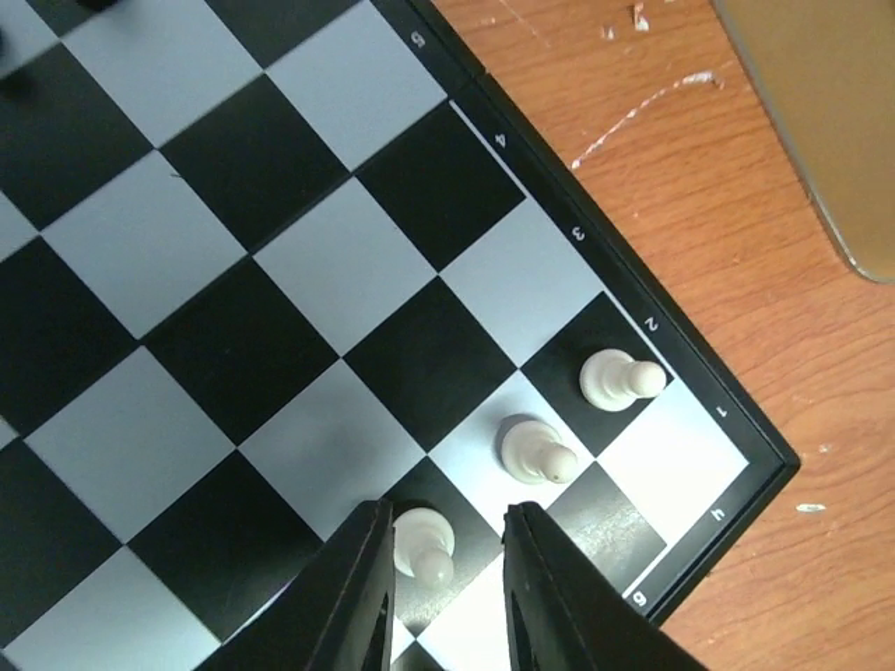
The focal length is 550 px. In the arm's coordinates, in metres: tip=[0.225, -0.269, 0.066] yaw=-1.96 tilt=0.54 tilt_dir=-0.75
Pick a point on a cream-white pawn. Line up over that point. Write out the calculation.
Cream-white pawn: pixel (536, 457)
Spot straight below the gripper: (418, 491)
Error right in the picture ~ 0.024 m
Error up in the picture ~ 0.010 m
Picture right, in the arm's axes = (cos(yaw), sin(yaw)) = (cos(-1.96), sin(-1.96)) = (-0.379, -0.925)
Picture up, in the arm's axes = (-sin(yaw), cos(yaw)) = (0.925, -0.379)
Move = error right * picture right + error up * picture up = 0.024 * (-0.379, -0.925) + 0.010 * (0.925, -0.379) = (0.000, -0.026) m
New position = tip + move = (0.225, -0.269) + (0.000, -0.026) = (0.225, -0.295) m
Length of the move = sqrt(0.000**2 + (-0.026)**2) = 0.026 m
Already lined up (within 0.02 m)? 0.026 >= 0.02, so no
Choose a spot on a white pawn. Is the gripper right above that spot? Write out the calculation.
White pawn: pixel (613, 380)
Spot straight below the gripper: (418, 491)
Error right in the picture ~ 0.046 m
Error up in the picture ~ 0.027 m
Picture right, in the arm's axes = (cos(yaw), sin(yaw)) = (cos(-1.96), sin(-1.96)) = (-0.379, -0.925)
Picture up, in the arm's axes = (-sin(yaw), cos(yaw)) = (0.925, -0.379)
Move = error right * picture right + error up * picture up = 0.046 * (-0.379, -0.925) + 0.027 * (0.925, -0.379) = (0.008, -0.053) m
New position = tip + move = (0.225, -0.269) + (0.008, -0.053) = (0.233, -0.322) m
Length of the move = sqrt(0.008**2 + (-0.053)**2) = 0.054 m
Lined up (within 0.02 m)? 0.054 >= 0.02, so no
